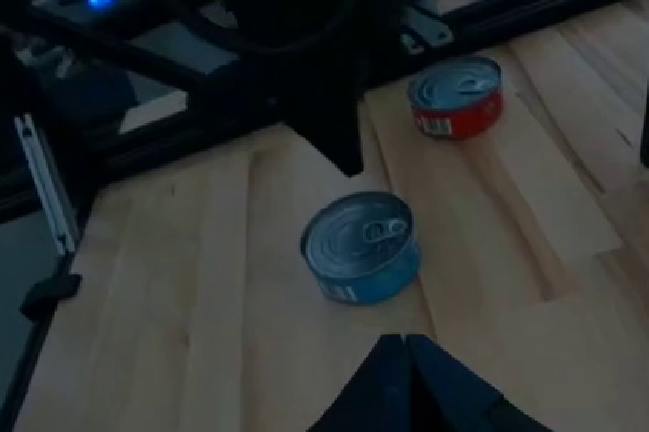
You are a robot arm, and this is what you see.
Verify: width of the red tin > 4.1 centimeters? Write 1 for yes and 0 for no.

1

